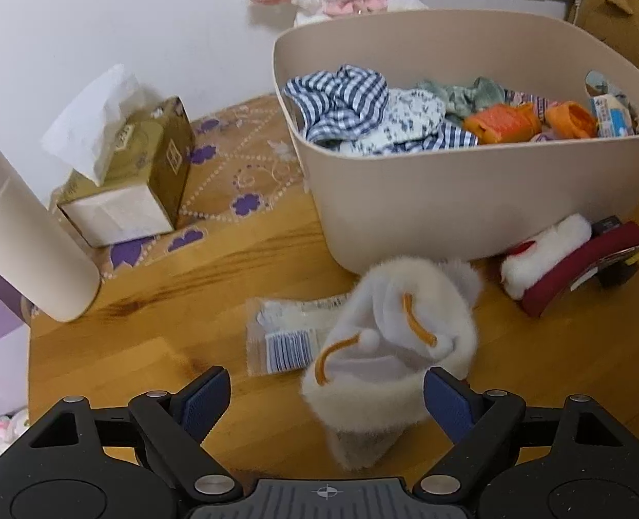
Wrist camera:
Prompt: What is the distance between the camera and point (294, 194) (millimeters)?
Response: Close to 328 mm.

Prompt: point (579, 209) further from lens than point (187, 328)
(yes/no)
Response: no

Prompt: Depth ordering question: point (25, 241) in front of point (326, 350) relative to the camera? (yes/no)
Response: no

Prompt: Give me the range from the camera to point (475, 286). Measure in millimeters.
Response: 214 mm, roughly.

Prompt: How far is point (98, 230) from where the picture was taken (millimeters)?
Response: I'd estimate 309 mm.

